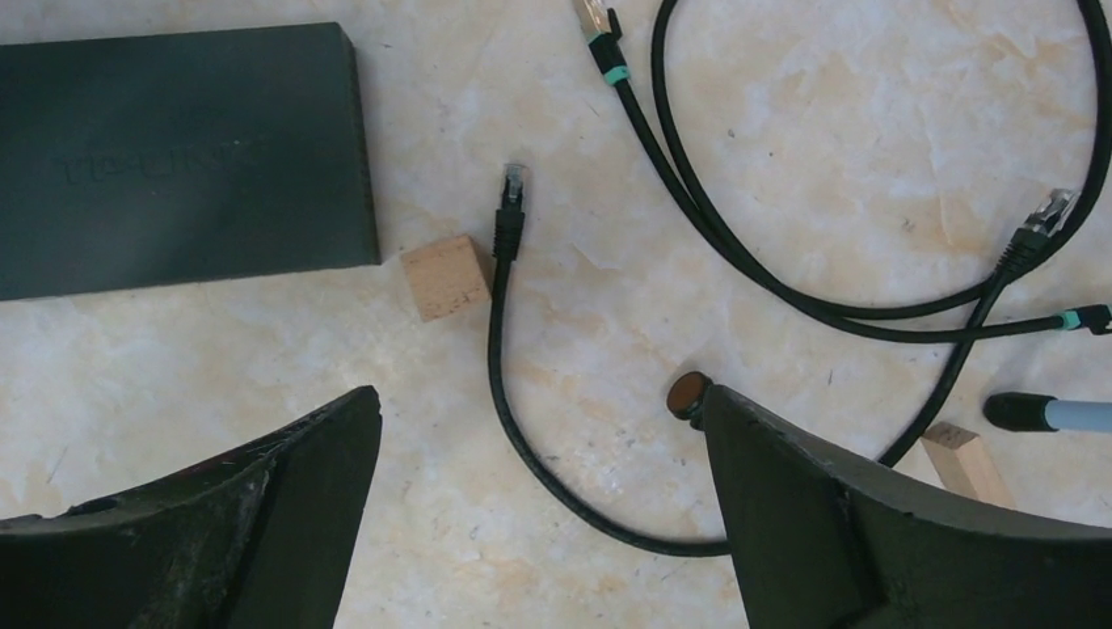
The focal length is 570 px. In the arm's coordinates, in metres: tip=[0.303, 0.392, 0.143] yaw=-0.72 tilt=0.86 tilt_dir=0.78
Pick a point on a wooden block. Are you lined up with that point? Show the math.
Wooden block: at (446, 275)
Where the gripper would land if lowered straight down: (523, 358)
Gap right in the image ≈ -0.034 m
Gap up in the image ≈ 0.037 m
Image right, in the arm's axes = (cos(yaw), sin(yaw)) = (cos(-0.72), sin(-0.72)) = (0.752, -0.659)
Image up, in the arm's axes = (-sin(yaw), cos(yaw)) = (0.659, 0.752)
Move = gap right × image right + gap up × image up = -0.034 × (0.752, -0.659) + 0.037 × (0.659, 0.752) = (-0.001, 0.050) m
New position = tip + move = (0.303, 0.392) + (-0.001, 0.050) = (0.302, 0.442) m
Distance to move = √((-0.001)² + 0.050²) = 0.050 m
Lined up (within 0.02 m)? 0.050 ≥ 0.02, so no
